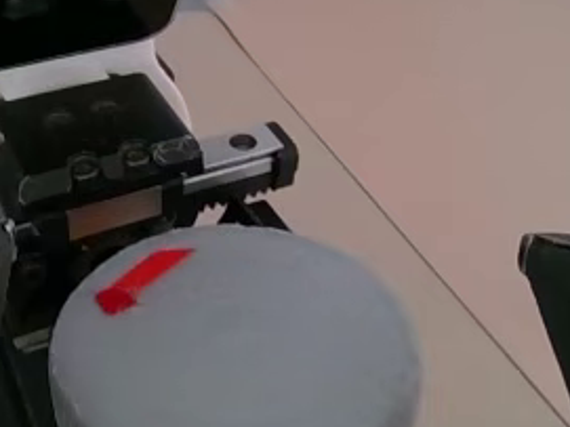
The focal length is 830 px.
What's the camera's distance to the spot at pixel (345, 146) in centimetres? 55.3 centimeters
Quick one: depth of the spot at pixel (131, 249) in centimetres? 13.6 centimeters
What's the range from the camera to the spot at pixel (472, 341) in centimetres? 42.2 centimeters
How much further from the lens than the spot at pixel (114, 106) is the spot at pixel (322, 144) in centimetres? 38.1 centimeters
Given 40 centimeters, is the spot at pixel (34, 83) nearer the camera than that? yes
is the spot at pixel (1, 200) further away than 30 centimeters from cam no
